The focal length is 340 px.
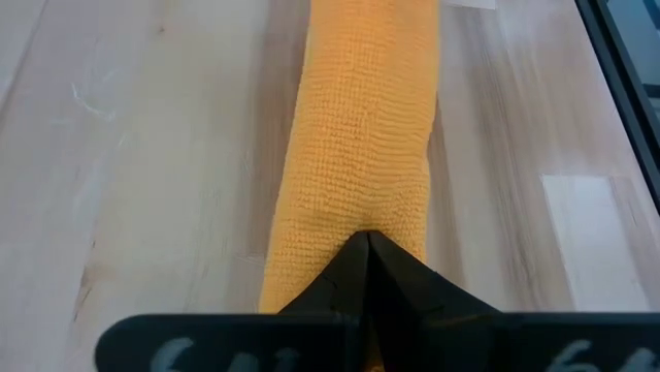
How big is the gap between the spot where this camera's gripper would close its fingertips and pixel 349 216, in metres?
0.012

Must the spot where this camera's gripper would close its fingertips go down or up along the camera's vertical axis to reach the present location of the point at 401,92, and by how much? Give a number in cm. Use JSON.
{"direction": "up", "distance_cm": 5.3}

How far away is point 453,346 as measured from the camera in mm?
46

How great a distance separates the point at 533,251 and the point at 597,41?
135 millimetres

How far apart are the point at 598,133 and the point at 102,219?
23.6cm

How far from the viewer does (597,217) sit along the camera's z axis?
0.155m

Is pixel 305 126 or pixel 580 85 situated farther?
pixel 580 85

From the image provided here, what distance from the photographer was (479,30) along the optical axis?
186 mm

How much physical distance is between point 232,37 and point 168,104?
0.048 m

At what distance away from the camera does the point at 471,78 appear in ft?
0.565

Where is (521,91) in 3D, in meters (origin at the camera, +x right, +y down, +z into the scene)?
(0.097, -0.050, 0.171)

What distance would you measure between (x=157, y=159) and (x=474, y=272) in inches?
5.78

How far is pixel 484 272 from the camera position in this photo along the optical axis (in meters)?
0.141

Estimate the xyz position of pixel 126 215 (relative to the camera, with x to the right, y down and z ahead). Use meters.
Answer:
(-0.086, 0.011, 0.138)

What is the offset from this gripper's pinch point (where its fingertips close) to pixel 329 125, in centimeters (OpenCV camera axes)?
(-1.1, -4.0, 0.2)

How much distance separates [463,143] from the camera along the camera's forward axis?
159mm

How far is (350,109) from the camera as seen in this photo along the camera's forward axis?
0.112 metres

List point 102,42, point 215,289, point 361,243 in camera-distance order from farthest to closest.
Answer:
1. point 102,42
2. point 215,289
3. point 361,243

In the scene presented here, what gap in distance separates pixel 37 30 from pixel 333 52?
147 mm

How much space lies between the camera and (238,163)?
15.1cm

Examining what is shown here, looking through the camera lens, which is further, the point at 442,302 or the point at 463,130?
the point at 463,130

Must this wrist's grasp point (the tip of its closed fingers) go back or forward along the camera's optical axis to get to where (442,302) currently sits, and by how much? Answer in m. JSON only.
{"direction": "back", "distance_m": 0.048}

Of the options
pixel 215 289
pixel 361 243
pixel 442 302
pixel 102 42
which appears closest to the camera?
pixel 442 302

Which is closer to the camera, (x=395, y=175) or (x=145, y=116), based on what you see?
(x=395, y=175)

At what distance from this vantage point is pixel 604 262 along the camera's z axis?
0.150 m

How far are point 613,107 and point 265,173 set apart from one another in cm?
18.5

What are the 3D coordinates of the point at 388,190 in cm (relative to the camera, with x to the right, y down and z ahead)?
(1.8, 0.0, 11.2)
